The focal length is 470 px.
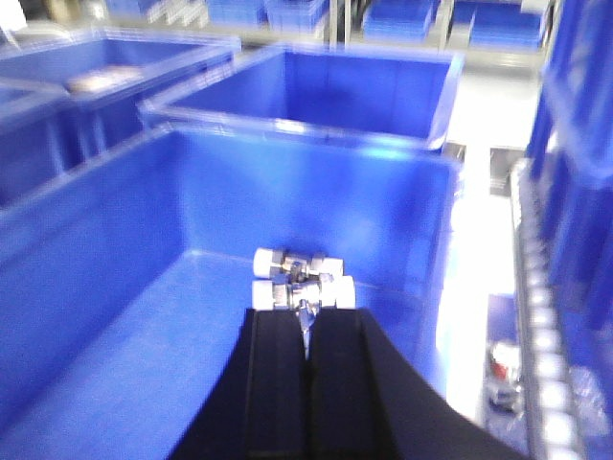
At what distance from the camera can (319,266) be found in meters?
0.517

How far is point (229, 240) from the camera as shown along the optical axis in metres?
0.569

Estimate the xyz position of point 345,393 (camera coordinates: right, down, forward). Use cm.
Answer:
(0.8, 3.3, 8.8)

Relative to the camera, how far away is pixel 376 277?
1.719 ft

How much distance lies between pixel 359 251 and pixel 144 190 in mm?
237

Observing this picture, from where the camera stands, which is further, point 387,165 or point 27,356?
point 387,165

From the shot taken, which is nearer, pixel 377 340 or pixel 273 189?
pixel 377 340

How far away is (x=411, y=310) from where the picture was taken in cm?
50.0

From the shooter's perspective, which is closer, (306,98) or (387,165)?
(387,165)

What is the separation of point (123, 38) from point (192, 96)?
481mm

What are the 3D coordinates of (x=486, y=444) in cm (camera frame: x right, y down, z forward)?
(2.7, 3.4, 7.0)

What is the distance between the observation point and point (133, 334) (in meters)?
0.458

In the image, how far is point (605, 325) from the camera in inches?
18.64

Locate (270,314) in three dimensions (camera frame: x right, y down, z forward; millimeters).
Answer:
(-8, 24, 113)

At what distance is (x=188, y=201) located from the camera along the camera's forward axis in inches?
22.04

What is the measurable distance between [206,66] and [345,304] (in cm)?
51.5

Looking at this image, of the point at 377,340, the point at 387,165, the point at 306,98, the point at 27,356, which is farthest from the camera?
the point at 306,98

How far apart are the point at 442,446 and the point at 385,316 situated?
0.432m

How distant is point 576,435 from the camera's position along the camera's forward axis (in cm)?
38.0

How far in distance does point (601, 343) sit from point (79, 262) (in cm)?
49.3

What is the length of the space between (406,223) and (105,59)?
32.06 inches

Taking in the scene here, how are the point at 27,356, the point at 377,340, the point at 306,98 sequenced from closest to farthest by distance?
the point at 377,340, the point at 27,356, the point at 306,98

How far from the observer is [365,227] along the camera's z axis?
0.504 metres
